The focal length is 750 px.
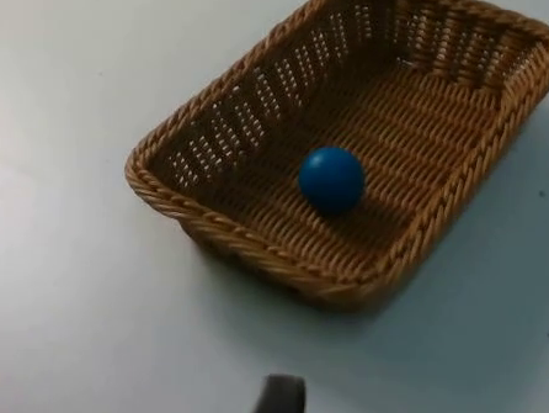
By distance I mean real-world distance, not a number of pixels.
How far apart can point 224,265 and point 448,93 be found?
0.233 metres

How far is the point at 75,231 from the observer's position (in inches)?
19.85

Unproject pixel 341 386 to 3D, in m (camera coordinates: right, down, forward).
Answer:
(0.038, 0.103, 0.425)

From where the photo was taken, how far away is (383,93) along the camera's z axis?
1.929 feet

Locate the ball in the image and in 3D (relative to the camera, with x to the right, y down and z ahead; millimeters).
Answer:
(331,179), at (37, -17, 480)

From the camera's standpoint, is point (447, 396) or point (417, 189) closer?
point (447, 396)

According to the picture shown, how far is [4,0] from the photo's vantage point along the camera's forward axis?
2.225ft

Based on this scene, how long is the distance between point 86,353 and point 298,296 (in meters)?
0.131

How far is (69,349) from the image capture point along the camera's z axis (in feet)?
1.460

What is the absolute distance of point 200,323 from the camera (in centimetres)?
45.5

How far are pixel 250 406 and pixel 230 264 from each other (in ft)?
0.329

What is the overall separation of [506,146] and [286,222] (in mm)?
151

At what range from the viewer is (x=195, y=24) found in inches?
25.76

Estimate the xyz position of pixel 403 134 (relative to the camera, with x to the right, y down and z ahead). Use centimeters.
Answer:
(9.5, -5.3, 55.7)

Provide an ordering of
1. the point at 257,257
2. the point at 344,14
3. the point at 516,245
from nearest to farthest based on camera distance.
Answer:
the point at 257,257 < the point at 516,245 < the point at 344,14

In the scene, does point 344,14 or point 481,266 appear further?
point 344,14

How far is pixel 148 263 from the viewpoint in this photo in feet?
1.594

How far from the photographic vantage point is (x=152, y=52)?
0.629 meters

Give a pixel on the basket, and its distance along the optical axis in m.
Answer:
[252,244], 0.423 m
